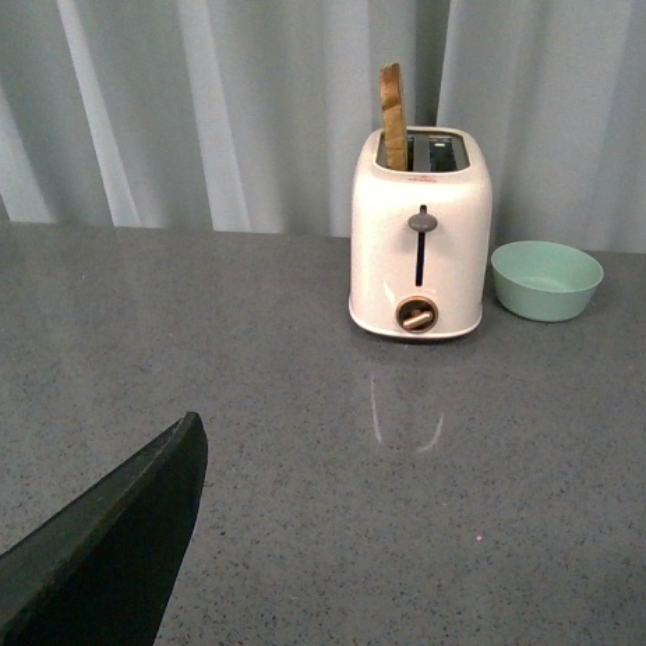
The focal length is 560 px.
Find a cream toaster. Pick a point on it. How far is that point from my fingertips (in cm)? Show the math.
Where the fingertips would meet: pixel (422, 436), depth ≈ 10.2 cm
Cream toaster: pixel (422, 219), depth ≈ 46.0 cm
Ahead = object depth - fingertip depth = 46.0 - 10.2 = 35.8 cm
Right of the fingertips ≈ 3.1 cm
Down from the fingertips ≈ -10.3 cm
Total distance = sqrt(ahead^2 + right^2 + down^2) = sqrt(35.8^2 + 3.1^2 + (-10.3)^2) = 37.4 cm
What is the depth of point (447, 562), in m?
0.351
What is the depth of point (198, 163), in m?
0.751
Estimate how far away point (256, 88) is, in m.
0.678
